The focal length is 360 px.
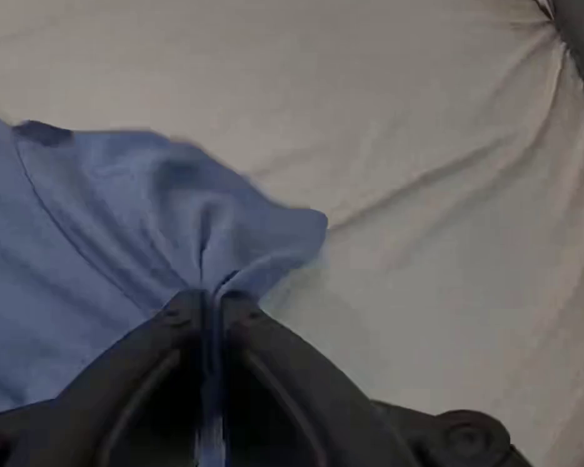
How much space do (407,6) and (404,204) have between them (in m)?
0.379

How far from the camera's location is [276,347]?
8.4 cm

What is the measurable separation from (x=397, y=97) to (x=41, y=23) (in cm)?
45.1

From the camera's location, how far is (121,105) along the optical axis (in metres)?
0.296

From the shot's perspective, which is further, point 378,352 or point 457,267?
point 457,267

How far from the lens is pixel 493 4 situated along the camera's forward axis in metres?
0.624

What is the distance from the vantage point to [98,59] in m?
0.306

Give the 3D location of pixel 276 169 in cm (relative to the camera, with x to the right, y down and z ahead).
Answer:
(-1.3, -5.7, 31.9)

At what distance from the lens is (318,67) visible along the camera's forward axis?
0.381m

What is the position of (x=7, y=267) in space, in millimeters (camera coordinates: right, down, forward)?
(-214, 39, 216)

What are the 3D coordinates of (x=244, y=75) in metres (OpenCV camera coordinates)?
(-0.046, -0.166, 0.348)

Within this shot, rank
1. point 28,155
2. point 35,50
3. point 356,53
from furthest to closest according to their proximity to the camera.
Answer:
point 356,53 → point 35,50 → point 28,155

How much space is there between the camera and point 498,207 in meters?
0.379

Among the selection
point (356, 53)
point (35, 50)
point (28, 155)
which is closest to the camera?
point (28, 155)

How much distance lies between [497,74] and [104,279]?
0.606 m

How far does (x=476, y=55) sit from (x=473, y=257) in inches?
14.00

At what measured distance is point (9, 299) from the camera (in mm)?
210

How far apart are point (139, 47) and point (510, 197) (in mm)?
471

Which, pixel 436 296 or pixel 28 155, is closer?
pixel 28 155

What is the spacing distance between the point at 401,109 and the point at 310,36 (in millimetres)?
145

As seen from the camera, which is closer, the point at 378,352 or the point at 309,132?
the point at 378,352

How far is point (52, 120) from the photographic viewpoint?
27.1 cm

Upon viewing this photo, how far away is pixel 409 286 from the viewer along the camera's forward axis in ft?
1.039
